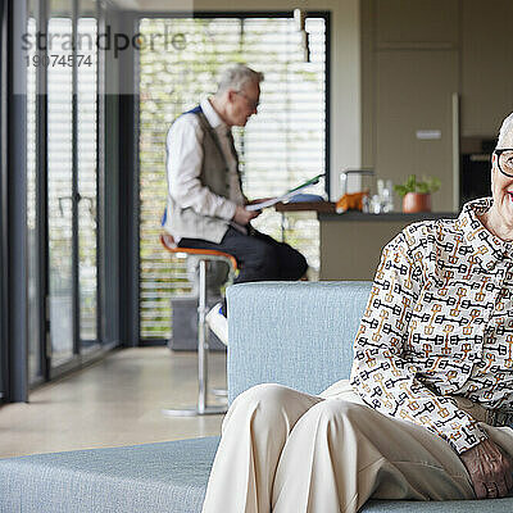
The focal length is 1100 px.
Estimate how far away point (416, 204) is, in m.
5.891
